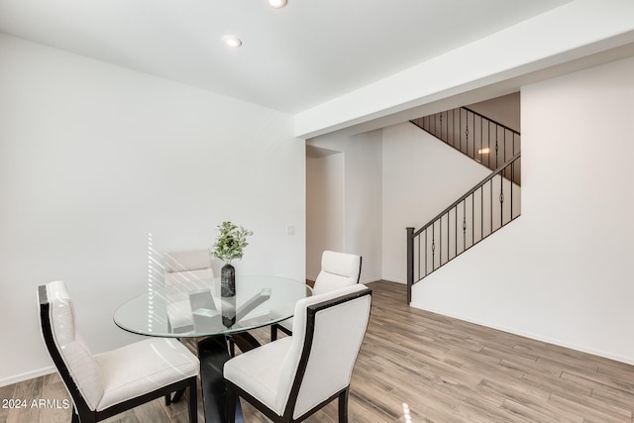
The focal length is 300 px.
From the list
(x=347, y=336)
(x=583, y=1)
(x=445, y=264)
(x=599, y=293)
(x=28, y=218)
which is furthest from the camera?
(x=445, y=264)

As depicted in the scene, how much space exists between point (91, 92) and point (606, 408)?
4.70 meters

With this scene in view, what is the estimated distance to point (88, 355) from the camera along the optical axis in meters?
1.41

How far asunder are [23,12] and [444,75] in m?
3.22

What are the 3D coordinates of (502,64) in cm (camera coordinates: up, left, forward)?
(112, -142, 230)

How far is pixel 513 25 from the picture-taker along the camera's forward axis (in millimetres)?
2234

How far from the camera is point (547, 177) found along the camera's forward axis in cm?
316

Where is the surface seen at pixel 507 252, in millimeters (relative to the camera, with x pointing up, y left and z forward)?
(-460, -2158, 3402)

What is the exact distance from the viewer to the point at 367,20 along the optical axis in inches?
85.7

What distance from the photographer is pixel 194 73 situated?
3.00 meters

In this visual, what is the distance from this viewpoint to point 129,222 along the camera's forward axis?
2.87 meters

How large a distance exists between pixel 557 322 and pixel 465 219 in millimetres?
1829

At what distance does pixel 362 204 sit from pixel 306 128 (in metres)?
2.04

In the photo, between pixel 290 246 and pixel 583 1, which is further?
pixel 290 246

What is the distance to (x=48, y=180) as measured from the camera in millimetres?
2482

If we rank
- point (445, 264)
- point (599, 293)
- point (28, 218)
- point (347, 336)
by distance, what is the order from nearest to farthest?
point (347, 336) < point (28, 218) < point (599, 293) < point (445, 264)

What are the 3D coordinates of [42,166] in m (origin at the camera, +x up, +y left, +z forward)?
(0.36, 2.25, 2.46)

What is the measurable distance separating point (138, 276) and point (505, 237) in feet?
12.9

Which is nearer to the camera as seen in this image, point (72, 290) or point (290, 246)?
point (72, 290)

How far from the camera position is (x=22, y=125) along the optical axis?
7.83ft

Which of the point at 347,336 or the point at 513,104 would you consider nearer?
the point at 347,336

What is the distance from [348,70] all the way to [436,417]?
9.57 ft

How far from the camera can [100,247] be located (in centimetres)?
271
